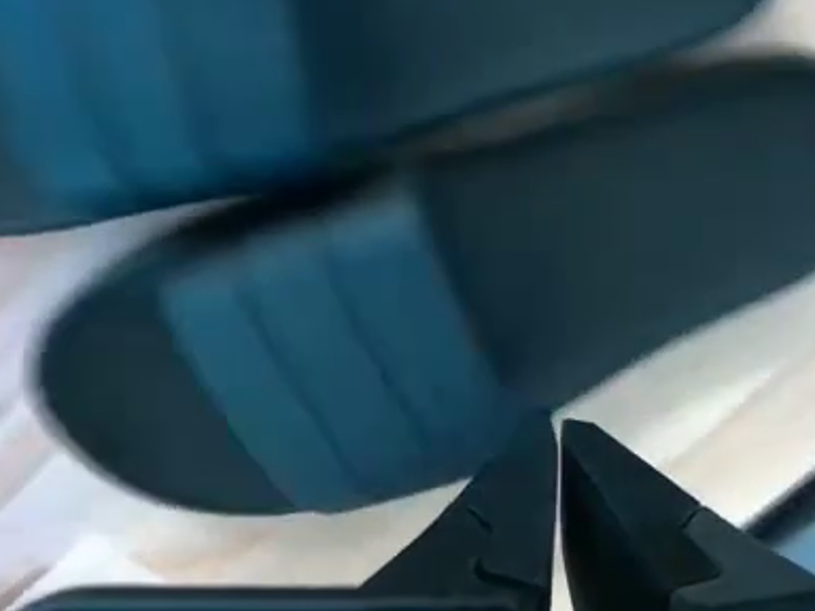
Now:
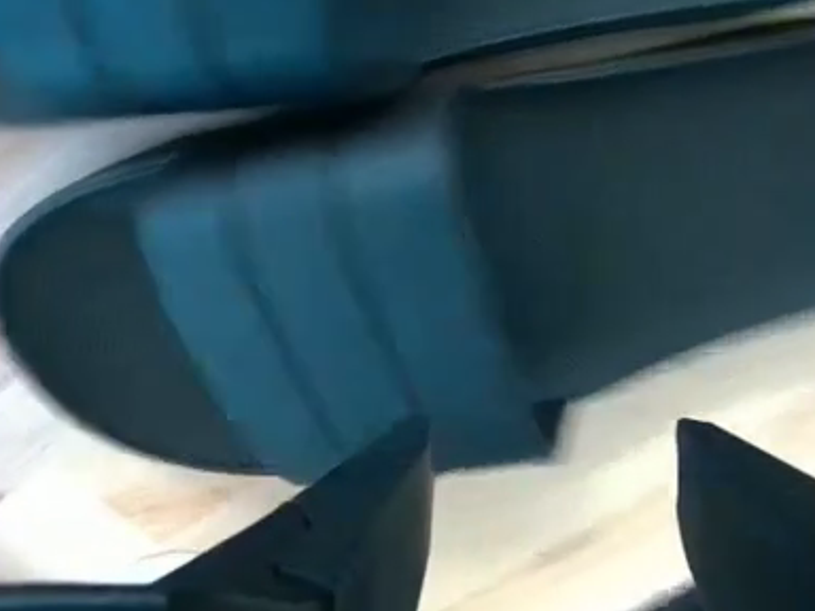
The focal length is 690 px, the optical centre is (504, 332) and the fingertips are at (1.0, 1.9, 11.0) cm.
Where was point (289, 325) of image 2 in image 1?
[303, 366]
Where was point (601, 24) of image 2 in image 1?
[534, 84]
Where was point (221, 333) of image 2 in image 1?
[246, 386]
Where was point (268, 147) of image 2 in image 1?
[264, 224]
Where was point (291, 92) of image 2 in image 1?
[282, 173]
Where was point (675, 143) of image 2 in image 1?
[604, 174]
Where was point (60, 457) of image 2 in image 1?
[101, 524]
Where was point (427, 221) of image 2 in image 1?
[406, 262]
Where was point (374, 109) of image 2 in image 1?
[349, 183]
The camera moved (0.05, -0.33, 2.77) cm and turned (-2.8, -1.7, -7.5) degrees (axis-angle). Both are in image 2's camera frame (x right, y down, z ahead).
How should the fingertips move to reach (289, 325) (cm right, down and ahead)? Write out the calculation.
Same point in image 1: (303, 366)
Lens distortion: small
Corrected for the turn = (303, 366) rotated by (2.8, 1.7, 7.5) degrees = (325, 307)
Shift in x = 325 − 289 = 36 px
Pixels from centre = 325 − 504 = -179 px
Depth = (focal length × move right − pixels from centre × move ahead) / shift = (690 × 0.05 − (-179) × 2.77) / 36 = (34.5 − (-495.83)) / 36 = 530.33 / 36 = 14.7 cm
Right of the camera = (x − centre x) × depth / focal length = (289 − 504) × 14.7 / 690 = -4.6 cm
Down from the camera = (y − centre y) × depth / focal length = (325 − 332) × 14.7 / 690 = -0.1 cm
From the fingertips = (right, down, depth) − fingertips = (-4.6, -0.1, 14.7) − (1.0, 1.9, 11.0) = (-5.6, -2.0, 3.7) cm
Between the fingers? no
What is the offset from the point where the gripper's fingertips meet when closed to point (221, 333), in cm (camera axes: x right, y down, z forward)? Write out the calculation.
Same point in image 1: (246, 386)
Lens distortion: small
Corrected for the turn = (246, 386) rotated by (2.8, 1.7, 7.5) degrees = (267, 320)
Shift in x = 267 − 221 = 46 px
Pixels from centre = 267 − 504 = -237 px
Depth = (focal length × move right − pixels from centre × move ahead) / shift = (690 × 0.05 − (-237) × 2.77) / 46 = (34.5 − (-656.49)) / 46 = 690.99 / 46 = 15.0 cm
Right of the camera = (x − centre x) × depth / focal length = (221 − 504) × 15.0 / 690 = -6.2 cm
Down from the camera = (y − centre y) × depth / focal length = (333 − 332) × 15.0 / 690 = 0.0 cm
From the fingertips = (right, down, depth) − fingertips = (-6.2, 0.0, 15.0) − (1.0, 1.9, 11.0) = (-7.2, -1.9, 4.0) cm
Between the fingers? no
